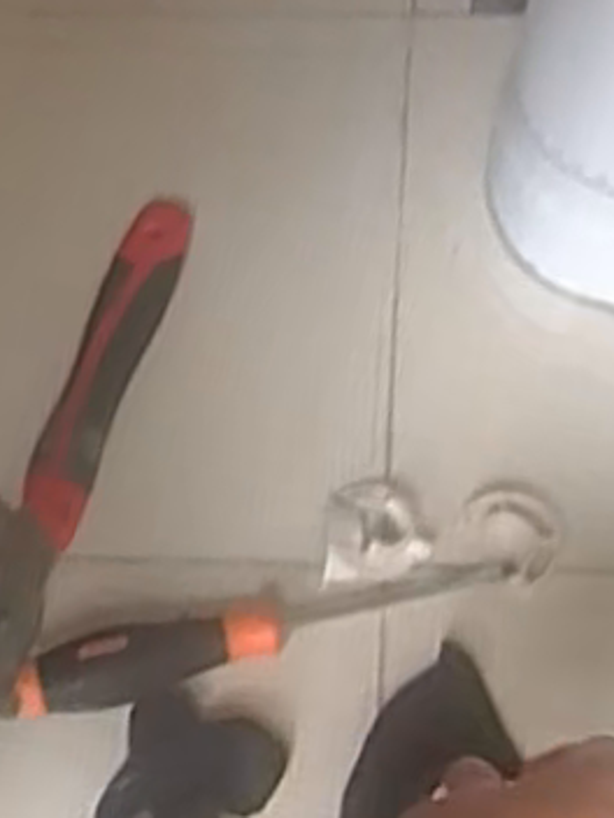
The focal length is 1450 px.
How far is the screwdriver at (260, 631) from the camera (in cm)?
58.4
